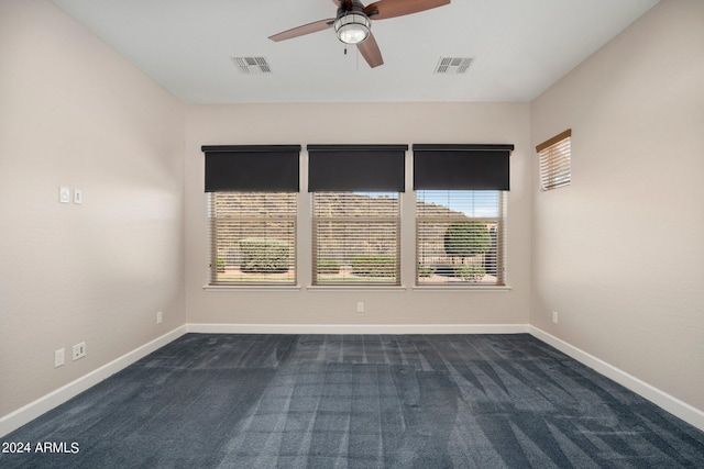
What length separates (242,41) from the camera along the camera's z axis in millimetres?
2611

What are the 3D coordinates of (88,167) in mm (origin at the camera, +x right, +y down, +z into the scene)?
(-2262, -576, 2463)

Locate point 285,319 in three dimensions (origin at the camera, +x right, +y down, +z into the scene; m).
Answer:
(-0.88, 1.12, 3.78)

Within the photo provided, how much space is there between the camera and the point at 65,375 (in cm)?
227

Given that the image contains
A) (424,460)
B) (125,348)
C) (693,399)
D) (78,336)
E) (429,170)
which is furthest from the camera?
(429,170)

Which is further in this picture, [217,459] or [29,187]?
[29,187]

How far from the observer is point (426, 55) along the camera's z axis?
279cm

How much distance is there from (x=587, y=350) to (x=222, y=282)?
13.9 ft

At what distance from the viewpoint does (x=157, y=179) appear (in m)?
3.34

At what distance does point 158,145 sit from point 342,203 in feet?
7.45

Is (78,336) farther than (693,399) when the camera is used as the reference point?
Yes

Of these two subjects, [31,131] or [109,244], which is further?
[109,244]

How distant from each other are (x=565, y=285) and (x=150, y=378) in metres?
4.28

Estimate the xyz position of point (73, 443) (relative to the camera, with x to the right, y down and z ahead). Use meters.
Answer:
(-1.74, 1.30, 1.79)

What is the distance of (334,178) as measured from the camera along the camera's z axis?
3.75 meters

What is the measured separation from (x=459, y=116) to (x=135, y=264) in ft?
13.7

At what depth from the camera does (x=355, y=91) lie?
3496 mm

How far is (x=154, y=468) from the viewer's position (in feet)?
5.24

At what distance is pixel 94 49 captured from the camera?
2533 mm

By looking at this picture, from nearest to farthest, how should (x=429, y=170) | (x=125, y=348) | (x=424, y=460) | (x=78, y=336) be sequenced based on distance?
(x=424, y=460)
(x=78, y=336)
(x=125, y=348)
(x=429, y=170)

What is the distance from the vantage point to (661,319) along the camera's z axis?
2.17 metres

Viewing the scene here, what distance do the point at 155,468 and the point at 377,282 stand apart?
8.87 feet

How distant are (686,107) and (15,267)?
188 inches
